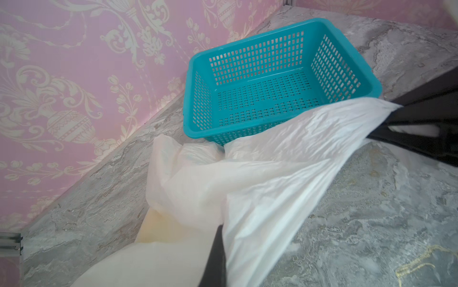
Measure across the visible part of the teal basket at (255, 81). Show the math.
True size ≈ 35.9 cm
Opposite edges: (183, 107), (358, 53)
Size in the image = √((358 − 183)² + (107 − 53)²) = 183 px
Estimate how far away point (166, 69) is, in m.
0.497
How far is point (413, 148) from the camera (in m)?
0.141
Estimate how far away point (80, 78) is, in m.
0.373
